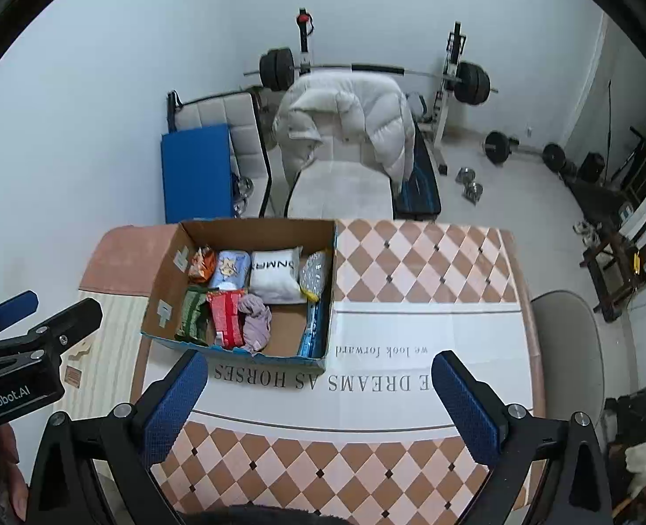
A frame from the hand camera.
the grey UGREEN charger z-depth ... No grey UGREEN charger in this image
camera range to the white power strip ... No white power strip in this image
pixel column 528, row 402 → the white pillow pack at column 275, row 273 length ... 58.4cm
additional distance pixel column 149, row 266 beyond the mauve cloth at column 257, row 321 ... 13.8cm
